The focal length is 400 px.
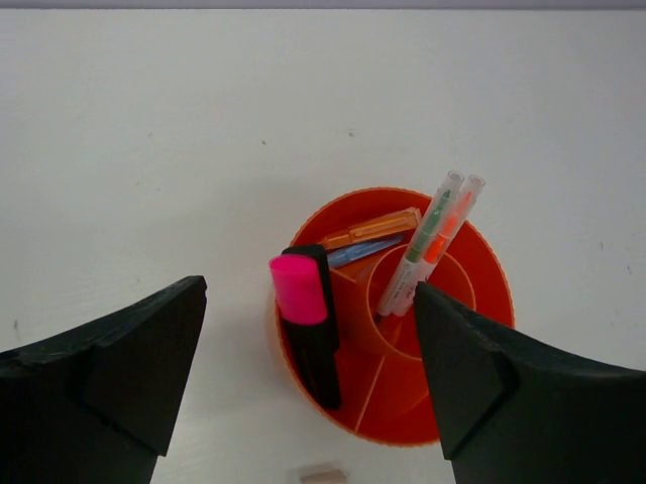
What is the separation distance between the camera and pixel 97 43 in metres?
0.333

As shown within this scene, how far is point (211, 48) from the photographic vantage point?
0.357 m

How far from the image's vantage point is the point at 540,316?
0.355 meters

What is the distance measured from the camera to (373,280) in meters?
0.225

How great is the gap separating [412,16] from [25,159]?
0.391m

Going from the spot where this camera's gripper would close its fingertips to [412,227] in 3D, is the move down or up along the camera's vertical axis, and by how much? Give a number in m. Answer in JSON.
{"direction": "up", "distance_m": 0.028}

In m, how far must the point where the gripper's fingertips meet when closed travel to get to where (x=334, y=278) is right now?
0.077

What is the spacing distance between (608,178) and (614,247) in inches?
3.11

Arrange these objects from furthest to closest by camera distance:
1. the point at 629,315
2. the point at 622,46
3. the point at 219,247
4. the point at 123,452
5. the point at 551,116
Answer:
the point at 622,46, the point at 551,116, the point at 629,315, the point at 219,247, the point at 123,452

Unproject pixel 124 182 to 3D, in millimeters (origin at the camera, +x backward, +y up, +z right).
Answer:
(-306, 49, -154)

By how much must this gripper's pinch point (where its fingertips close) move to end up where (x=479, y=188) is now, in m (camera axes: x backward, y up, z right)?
(-0.032, 0.043, 0.078)

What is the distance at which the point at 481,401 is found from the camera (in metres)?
0.086

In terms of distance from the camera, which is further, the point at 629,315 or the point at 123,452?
the point at 629,315

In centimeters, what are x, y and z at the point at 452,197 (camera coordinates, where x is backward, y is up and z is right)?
(-18.4, 2.3, 6.0)

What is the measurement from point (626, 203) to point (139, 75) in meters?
0.496

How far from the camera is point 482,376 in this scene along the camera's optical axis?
0.086 meters

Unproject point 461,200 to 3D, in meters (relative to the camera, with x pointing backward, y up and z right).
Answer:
(-0.185, 0.021, 0.065)

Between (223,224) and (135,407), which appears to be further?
(223,224)

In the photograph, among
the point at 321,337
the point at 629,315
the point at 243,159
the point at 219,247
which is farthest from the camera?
the point at 629,315

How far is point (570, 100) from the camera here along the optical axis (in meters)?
0.445

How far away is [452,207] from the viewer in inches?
7.37

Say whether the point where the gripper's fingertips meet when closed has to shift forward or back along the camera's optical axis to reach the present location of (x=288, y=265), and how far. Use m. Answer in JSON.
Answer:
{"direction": "forward", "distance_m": 0.047}

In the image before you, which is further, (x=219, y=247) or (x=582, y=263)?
(x=582, y=263)

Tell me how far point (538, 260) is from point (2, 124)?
46.5 centimetres

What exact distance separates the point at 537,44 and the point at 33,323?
0.565 m

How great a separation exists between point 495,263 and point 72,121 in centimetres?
33.1

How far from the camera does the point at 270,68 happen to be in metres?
0.365
